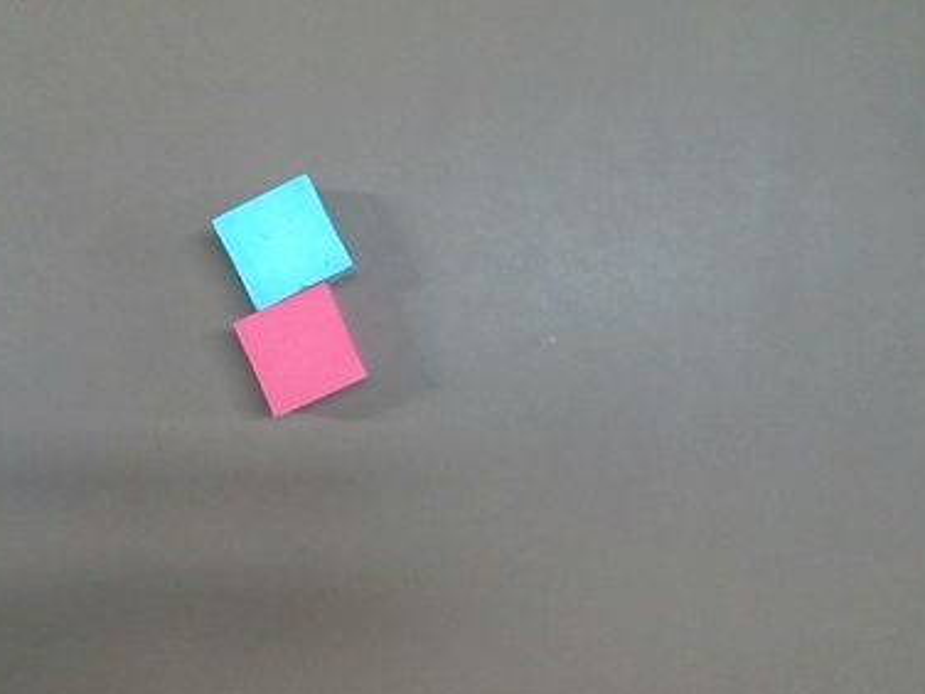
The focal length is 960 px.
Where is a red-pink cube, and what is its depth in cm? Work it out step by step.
Pixel: (298, 345)
Opposite edges: (281, 303), (321, 396)
Size in pixels = sqrt((321 - 281)^2 + (396 - 303)^2) = 101 px
Real size: about 5.8 cm
Distance from the camera = focal length * real size / size in pixels = 960 * 5.8 / 101 = 55.1 cm
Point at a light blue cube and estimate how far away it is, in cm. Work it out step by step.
Pixel: (284, 244)
Opposite edges: (237, 268), (331, 219)
Size in pixels = sqrt((331 - 237)^2 + (268 - 219)^2) = 106 px
Real size: about 6.0 cm
Distance from the camera = focal length * real size / size in pixels = 960 * 6.0 / 106 = 54.3 cm
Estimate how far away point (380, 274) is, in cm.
60.1
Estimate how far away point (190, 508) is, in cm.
61.8
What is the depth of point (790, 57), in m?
0.583
